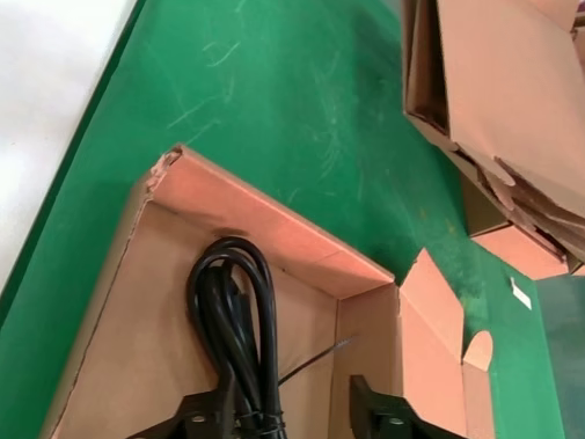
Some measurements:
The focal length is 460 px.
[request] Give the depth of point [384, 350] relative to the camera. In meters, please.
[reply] 0.308
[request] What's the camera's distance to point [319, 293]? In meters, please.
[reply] 0.346
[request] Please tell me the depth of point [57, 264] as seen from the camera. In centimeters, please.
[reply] 22.8
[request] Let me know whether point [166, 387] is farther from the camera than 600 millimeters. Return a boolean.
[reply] false
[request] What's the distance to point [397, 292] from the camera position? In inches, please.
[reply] 12.8
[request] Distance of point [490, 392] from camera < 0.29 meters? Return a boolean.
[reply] false
